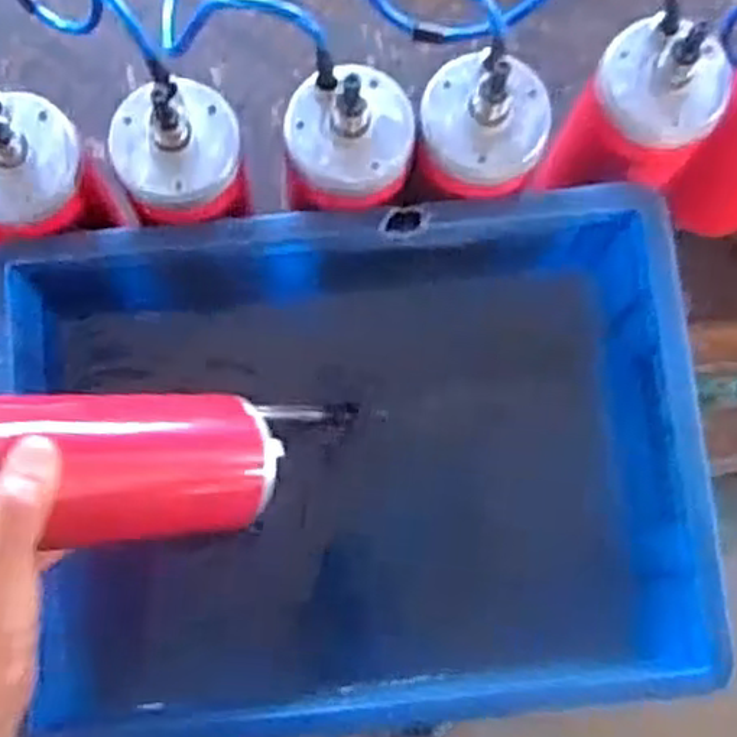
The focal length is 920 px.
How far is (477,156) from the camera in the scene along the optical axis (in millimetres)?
533

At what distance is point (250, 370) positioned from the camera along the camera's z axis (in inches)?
23.69

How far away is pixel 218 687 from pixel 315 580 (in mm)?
94

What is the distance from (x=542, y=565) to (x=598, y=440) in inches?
3.60

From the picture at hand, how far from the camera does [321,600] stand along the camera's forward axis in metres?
0.599

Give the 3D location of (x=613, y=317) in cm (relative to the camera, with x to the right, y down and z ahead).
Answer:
(15.4, -2.9, 59.8)

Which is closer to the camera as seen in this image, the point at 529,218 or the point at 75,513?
the point at 75,513

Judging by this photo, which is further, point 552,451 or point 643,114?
point 552,451

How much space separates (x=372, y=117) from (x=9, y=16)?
1.169 ft

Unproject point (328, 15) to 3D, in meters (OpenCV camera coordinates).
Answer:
(-0.033, -0.270, 0.751)

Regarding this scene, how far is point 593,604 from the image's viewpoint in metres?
0.603

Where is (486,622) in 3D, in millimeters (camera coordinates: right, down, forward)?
(79, 173, 609)

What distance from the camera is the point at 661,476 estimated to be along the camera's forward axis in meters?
0.545

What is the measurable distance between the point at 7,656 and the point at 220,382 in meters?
0.251

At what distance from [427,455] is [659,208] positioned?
20.7 centimetres

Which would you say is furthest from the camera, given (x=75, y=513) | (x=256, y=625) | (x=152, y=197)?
(x=256, y=625)

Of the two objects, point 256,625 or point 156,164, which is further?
point 256,625

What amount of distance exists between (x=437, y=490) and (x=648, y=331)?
0.551 feet

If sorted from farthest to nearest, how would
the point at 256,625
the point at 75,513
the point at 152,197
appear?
the point at 256,625
the point at 152,197
the point at 75,513

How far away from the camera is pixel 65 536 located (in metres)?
0.435

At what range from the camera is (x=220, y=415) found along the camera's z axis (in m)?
0.497

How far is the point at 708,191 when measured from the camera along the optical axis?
2.171ft

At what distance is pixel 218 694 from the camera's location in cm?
57.8
